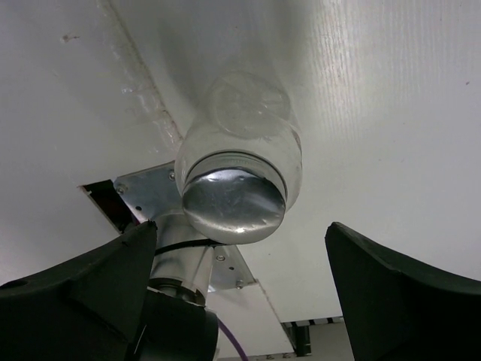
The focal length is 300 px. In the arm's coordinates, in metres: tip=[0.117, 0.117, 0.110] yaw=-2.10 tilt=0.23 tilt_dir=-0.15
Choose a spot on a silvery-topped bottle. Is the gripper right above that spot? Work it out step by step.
Silvery-topped bottle: pixel (237, 189)
Spot straight below the gripper: (240, 226)
Error right in the picture ≈ -0.001 m
Error up in the picture ≈ 0.022 m
Picture right, in the arm's axes = (cos(yaw), sin(yaw)) = (cos(-2.10), sin(-2.10)) = (-0.505, -0.863)
Picture up, in the arm's axes = (-sin(yaw), cos(yaw)) = (0.863, -0.505)
Move = error right × picture right + error up × picture up = -0.001 × (-0.505, -0.863) + 0.022 × (0.863, -0.505) = (0.019, -0.010) m
New position = tip + move = (0.117, 0.117) + (0.019, -0.010) = (0.136, 0.107) m
Length of the move = √(0.019² + (-0.010)²) = 0.021 m
Lined up (within 0.02 m)? 0.021 ≥ 0.02, so no
